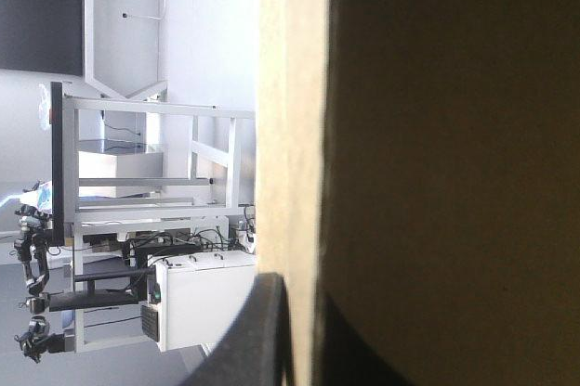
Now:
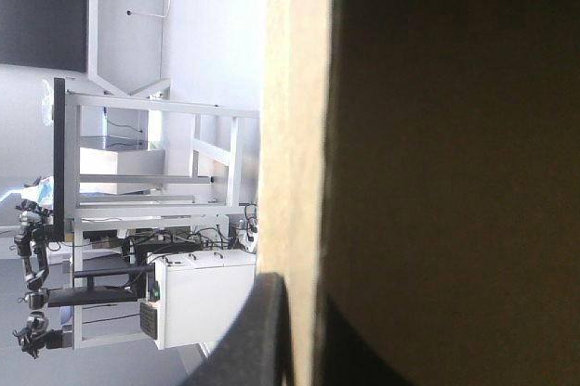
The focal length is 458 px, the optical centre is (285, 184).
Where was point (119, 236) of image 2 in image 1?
[119, 239]
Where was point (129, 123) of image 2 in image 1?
[127, 126]
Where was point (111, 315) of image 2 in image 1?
[112, 319]
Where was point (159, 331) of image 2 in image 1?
[161, 333]
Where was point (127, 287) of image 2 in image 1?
[128, 290]
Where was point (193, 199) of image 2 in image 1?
[193, 200]
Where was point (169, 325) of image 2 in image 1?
[171, 327]
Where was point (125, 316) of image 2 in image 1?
[127, 319]
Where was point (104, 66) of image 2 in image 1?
[101, 69]
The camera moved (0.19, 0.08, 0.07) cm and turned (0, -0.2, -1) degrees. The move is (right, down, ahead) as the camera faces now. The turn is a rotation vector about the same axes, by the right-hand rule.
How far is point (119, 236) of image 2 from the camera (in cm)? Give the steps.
In image 1: (119, 239)
Lens distortion: small
Corrected for the turn = (119, 239) rotated by (0, 0.2, 1) degrees = (120, 236)
Disparity in x = 120 − 119 = 1 px, too small to triangulate
Depth ≈ 256.8 cm
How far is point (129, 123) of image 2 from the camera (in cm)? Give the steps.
In image 1: (127, 126)
Lens distortion: small
Corrected for the turn = (127, 126) rotated by (0, 0.2, 1) degrees = (130, 123)
Disparity in x = 130 − 129 = 1 px, too small to triangulate
Depth ≈ 369.5 cm
